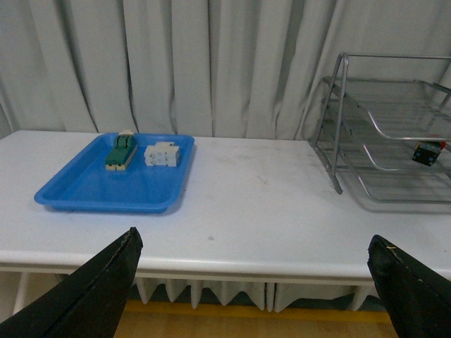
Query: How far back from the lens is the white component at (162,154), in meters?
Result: 0.658 m, roughly.
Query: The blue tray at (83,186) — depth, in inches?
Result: The camera is 23.4 in from the blue tray at (83,186).
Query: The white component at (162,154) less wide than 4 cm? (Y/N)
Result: N
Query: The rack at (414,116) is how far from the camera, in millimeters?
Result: About 674 mm from the camera.
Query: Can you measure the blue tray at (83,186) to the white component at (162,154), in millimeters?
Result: Estimated: 181 mm.
